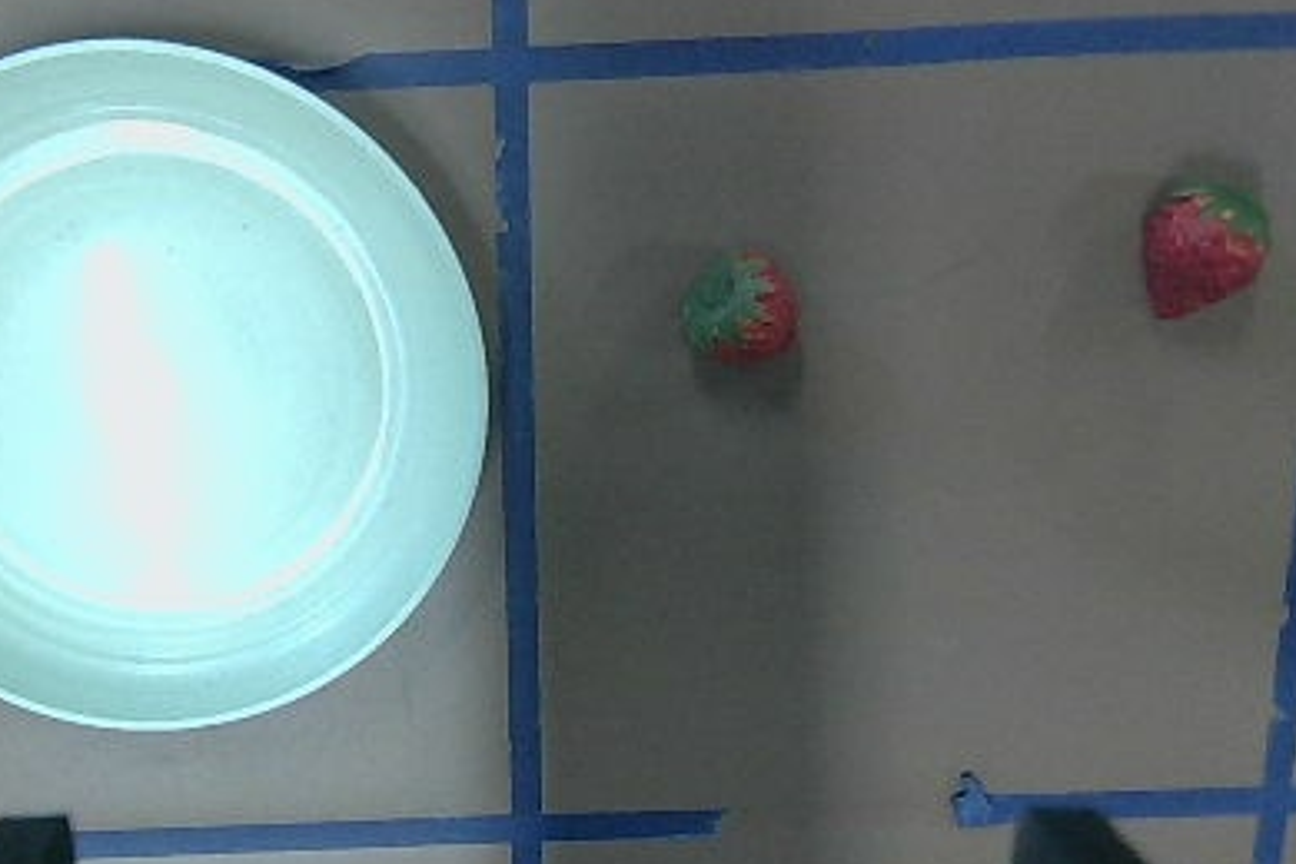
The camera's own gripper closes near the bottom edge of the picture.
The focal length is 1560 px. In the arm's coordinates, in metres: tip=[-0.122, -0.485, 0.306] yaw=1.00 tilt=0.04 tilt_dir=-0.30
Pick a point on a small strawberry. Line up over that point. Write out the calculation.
Small strawberry: at (1204, 237)
Where the gripper would land: (480, 369)
Offset right in the image: about 0.198 m
Offset up in the image: about 0.033 m
Image right, in the arm's axes = (cos(yaw), sin(yaw)) = (cos(1.00), sin(1.00)) = (0.540, 0.841)
Image up, in the arm's axes = (-sin(yaw), cos(yaw)) = (-0.841, 0.540)
Move = offset right * image right + offset up * image up = 0.198 * (0.540, 0.841) + 0.033 * (-0.841, 0.540) = (0.079, 0.184) m
Target = tip + move = (-0.122, -0.485) + (0.079, 0.184) = (-0.043, -0.301) m
Length of the move = sqrt(0.079^2 + 0.184^2) = 0.200 m
Lined up to begin with (within 0.02 m)? 0.200 >= 0.02, so no
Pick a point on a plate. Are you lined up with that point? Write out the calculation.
Plate: at (131, 337)
Where the gripper would land: (480, 369)
Offset right in the image: about -0.099 m
Offset up in the image: about 0.009 m
Image right, in the arm's axes = (cos(yaw), sin(yaw)) = (cos(1.00), sin(1.00)) = (0.540, 0.841)
Image up, in the arm's axes = (-sin(yaw), cos(yaw)) = (-0.841, 0.540)
Move = offset right * image right + offset up * image up = -0.099 * (0.540, 0.841) + 0.009 * (-0.841, 0.540) = (-0.061, -0.078) m
Target = tip + move = (-0.122, -0.485) + (-0.061, -0.078) = (-0.183, -0.563) m
Length of the move = sqrt((-0.061)^2 + (-0.078)^2) = 0.099 m
Lined up (within 0.02 m)? 0.099 >= 0.02, so no
